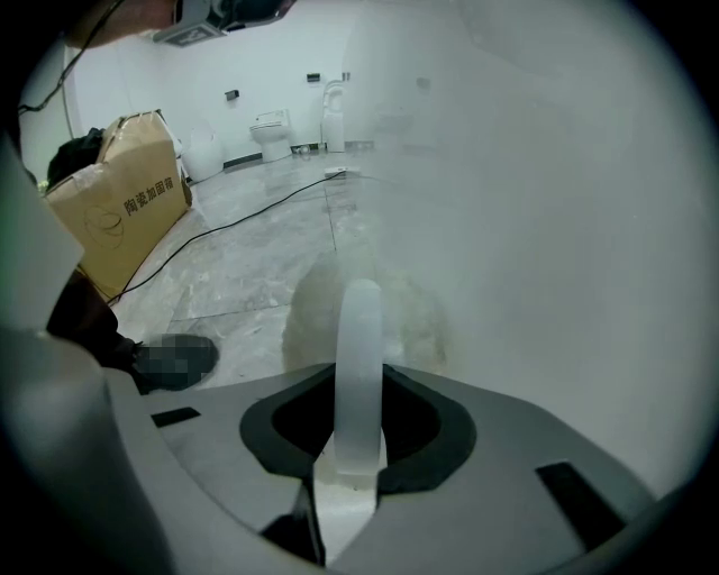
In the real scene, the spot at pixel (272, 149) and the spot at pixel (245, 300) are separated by 2208 millimetres, point to point.
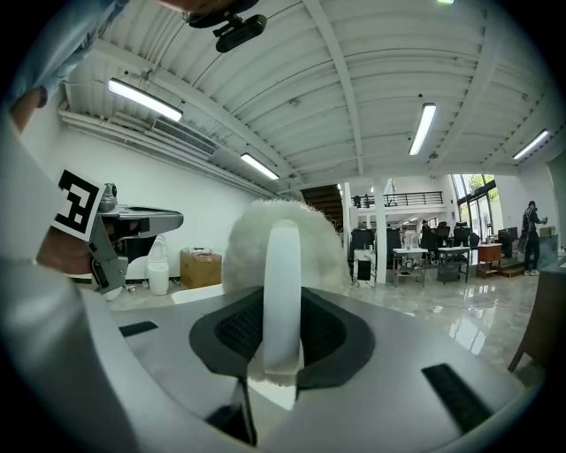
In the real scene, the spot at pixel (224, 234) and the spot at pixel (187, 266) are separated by 1376 millimetres, point to point.
